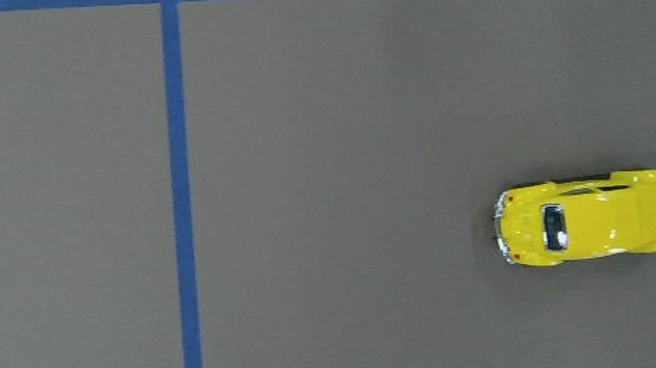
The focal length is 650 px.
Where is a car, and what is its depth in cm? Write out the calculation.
Position in the image: (556, 221)
Edge pixels: (579, 177), (590, 258)
Size in pixels = sqrt((590 - 579)^2 + (258 - 177)^2) = 82 px
Actual size ≈ 4.7 cm
Depth = focal length * actual size / size in pixels = 650 * 4.7 / 82 = 37.3 cm
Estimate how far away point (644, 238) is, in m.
0.36
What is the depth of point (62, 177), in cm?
35.9
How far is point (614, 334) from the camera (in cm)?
39.2
